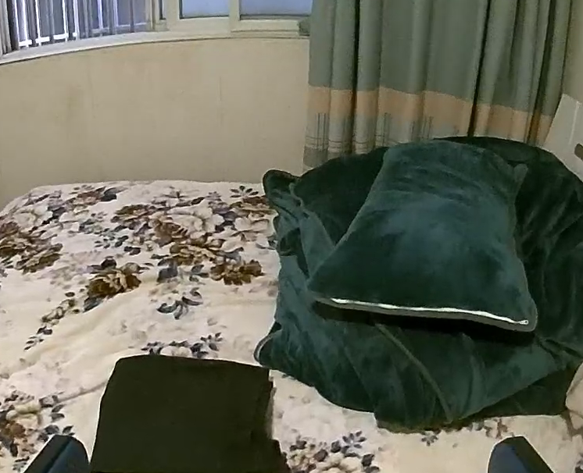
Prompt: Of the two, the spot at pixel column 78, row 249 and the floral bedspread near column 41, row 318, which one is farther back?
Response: spot at pixel column 78, row 249

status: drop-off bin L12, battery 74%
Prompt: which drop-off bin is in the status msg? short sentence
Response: The drop-off bin is L12.

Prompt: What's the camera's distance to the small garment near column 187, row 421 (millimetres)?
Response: 863

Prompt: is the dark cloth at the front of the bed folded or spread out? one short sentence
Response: The dark cloth is folded.

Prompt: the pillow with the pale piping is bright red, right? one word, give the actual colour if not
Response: Teal

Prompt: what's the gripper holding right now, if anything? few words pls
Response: Nothing, it's empty

